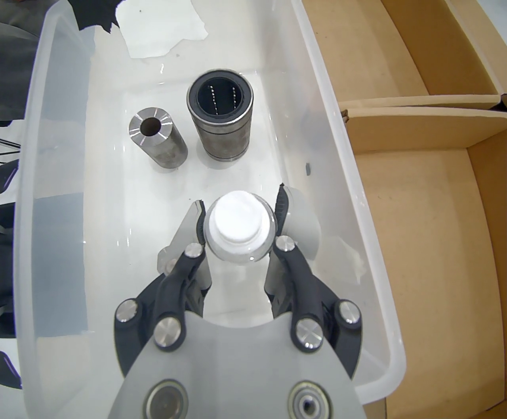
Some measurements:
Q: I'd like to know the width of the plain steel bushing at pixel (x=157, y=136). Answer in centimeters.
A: I'd estimate 3.4 centimeters.
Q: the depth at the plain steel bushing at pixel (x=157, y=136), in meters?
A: Roughly 0.157 meters.
